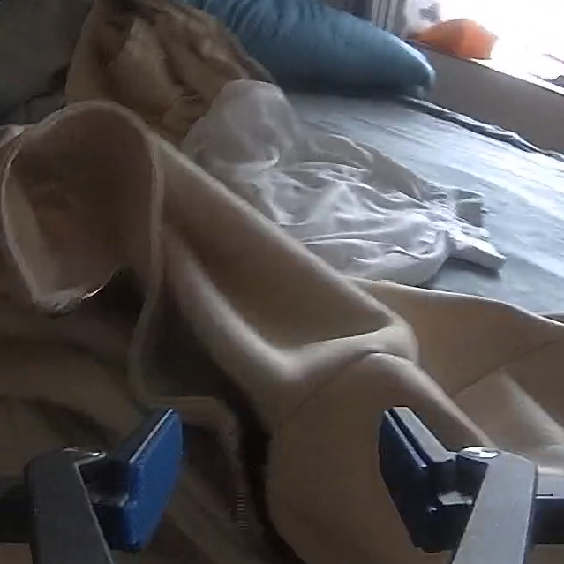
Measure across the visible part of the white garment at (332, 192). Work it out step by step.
Actual span ≈ 32.4 cm
Endpoints: (199, 120), (453, 257)
Span in the image = √((453 - 199)² + (257 - 120)²) = 289 px
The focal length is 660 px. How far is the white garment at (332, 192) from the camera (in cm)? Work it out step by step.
Depth = focal length · actual span / span in the image = 660 · 32.4 / 289 = 74.0 cm
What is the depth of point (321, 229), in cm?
62.3
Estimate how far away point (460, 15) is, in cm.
259.2
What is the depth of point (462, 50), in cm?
234.5
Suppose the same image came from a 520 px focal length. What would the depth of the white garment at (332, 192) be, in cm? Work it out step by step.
Depth = focal length · actual span / span in the image = 520 · 32.4 / 289 = 58.3 cm
